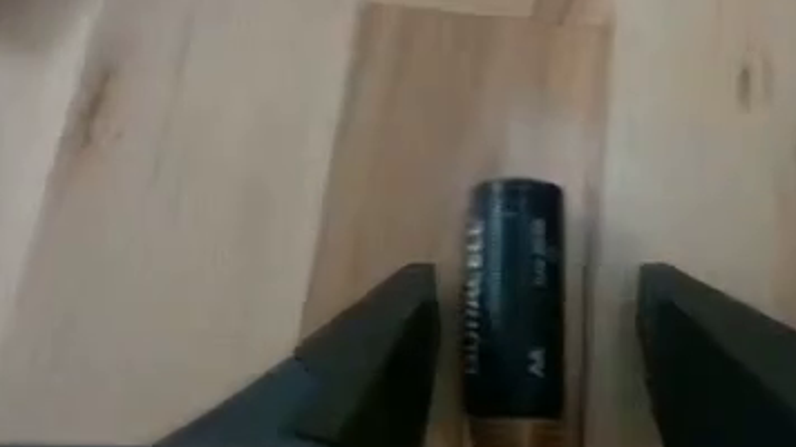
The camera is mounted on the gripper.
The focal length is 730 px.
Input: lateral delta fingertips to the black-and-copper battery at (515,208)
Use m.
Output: Left by 0.006 meters
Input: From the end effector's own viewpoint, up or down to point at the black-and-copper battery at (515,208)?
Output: Up
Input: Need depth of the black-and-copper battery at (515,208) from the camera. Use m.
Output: 0.090 meters
